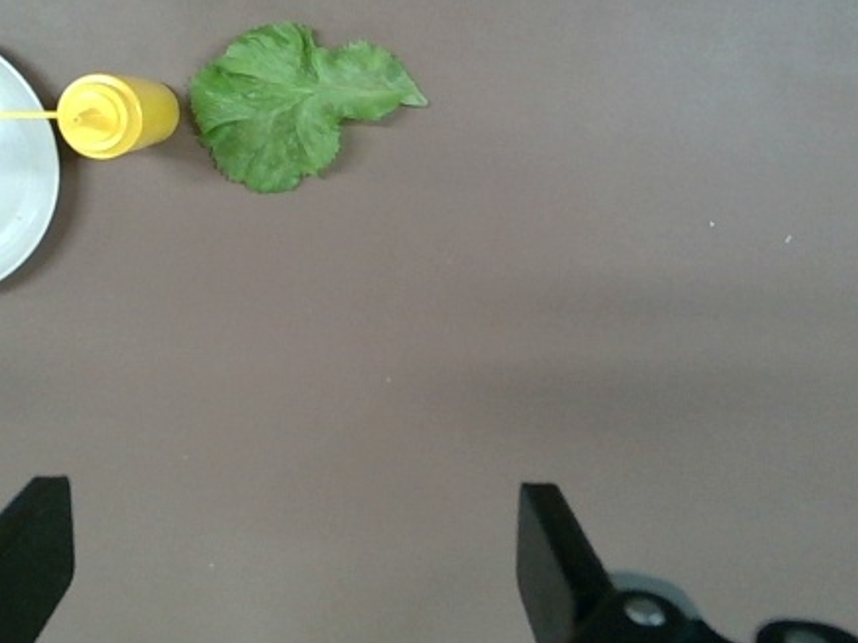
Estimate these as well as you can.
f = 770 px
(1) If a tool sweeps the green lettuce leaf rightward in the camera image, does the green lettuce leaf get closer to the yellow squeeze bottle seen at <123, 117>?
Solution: No.
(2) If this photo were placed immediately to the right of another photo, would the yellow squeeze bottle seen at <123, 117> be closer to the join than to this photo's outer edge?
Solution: Yes.
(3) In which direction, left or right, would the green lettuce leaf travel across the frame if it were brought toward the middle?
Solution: Right.
